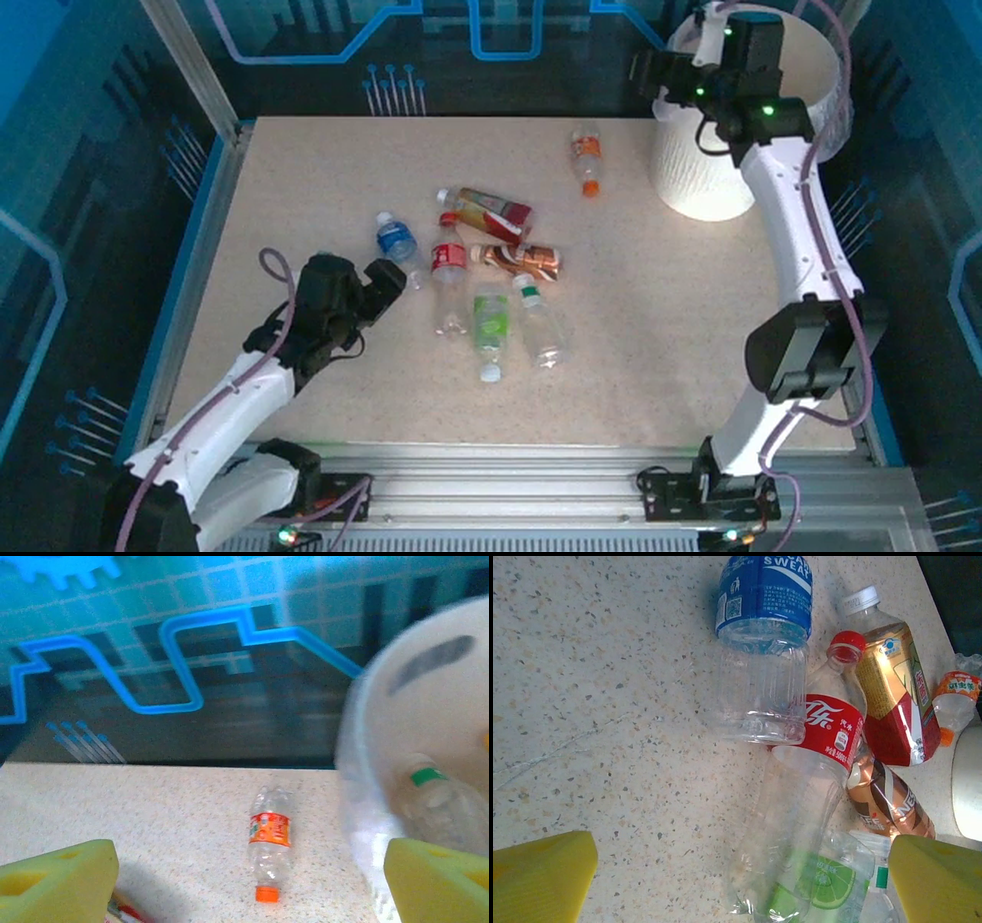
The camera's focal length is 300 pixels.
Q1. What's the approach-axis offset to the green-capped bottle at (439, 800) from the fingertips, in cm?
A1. 18.3

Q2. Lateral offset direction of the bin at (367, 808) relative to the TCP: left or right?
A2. right

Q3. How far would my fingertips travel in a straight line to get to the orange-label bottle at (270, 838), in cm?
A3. 32.6

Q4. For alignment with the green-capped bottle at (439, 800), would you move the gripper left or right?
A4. right

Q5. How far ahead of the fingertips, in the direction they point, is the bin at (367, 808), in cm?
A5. 5.6

